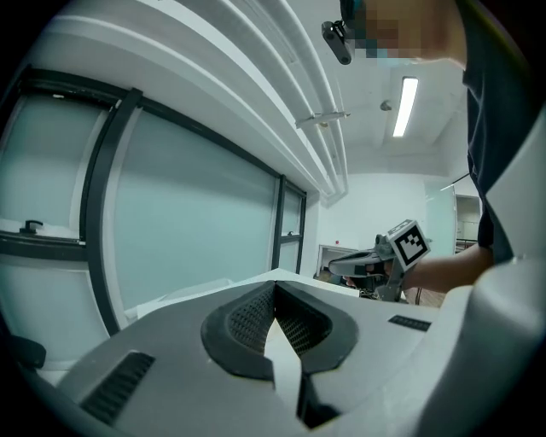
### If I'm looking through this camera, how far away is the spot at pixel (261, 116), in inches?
35.7

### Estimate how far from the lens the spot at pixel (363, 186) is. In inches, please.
107.4

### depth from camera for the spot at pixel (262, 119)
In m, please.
0.930

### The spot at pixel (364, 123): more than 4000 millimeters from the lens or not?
no

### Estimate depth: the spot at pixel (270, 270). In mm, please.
1699

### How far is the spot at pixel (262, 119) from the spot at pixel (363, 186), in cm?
287.5

